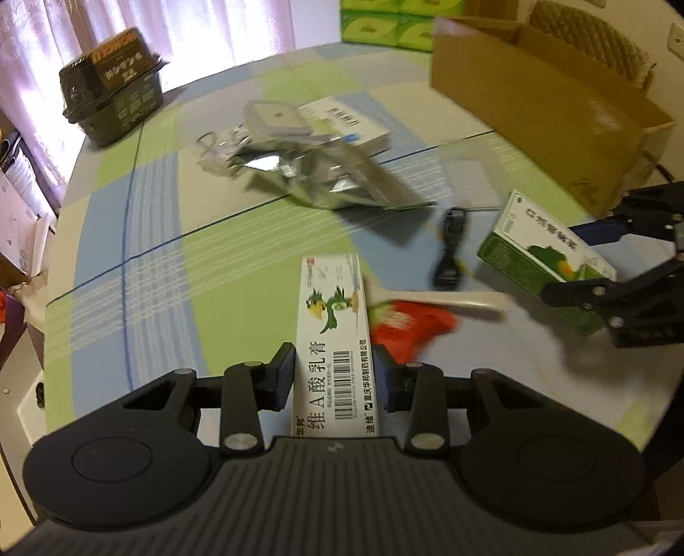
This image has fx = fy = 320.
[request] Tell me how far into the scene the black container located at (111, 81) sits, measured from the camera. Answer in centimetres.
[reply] Around 33.0 cm
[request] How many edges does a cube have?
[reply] Twelve edges.
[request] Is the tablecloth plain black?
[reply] No, it isn't.
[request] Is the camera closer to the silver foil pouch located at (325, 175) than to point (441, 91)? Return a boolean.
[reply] True
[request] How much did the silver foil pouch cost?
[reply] Can't tell from the photo.
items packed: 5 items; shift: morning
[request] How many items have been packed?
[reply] 5 items have been packed.
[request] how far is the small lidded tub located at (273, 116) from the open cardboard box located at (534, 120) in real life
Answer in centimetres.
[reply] Around 29.7 cm
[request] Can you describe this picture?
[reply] A black gripper is around a narrow white box on a checked tablecloth, with a foil pouch, a cable, a red packet and other boxes nearby, and another gripper at the right.
